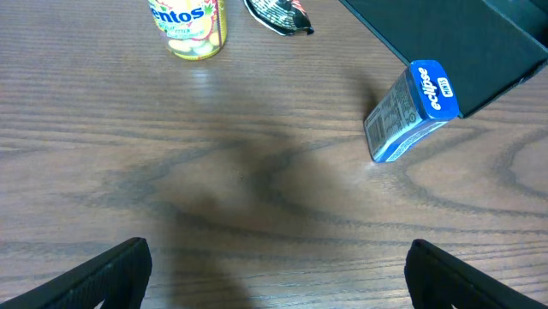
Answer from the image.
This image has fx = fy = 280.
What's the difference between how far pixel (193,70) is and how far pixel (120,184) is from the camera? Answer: About 0.040 m.
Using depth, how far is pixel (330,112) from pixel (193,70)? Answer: About 0.121 m.
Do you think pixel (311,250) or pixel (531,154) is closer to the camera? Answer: Pixel (311,250).
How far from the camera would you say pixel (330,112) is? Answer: About 0.236 m.
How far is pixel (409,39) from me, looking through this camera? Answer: About 0.248 m.
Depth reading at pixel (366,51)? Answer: About 0.265 m.
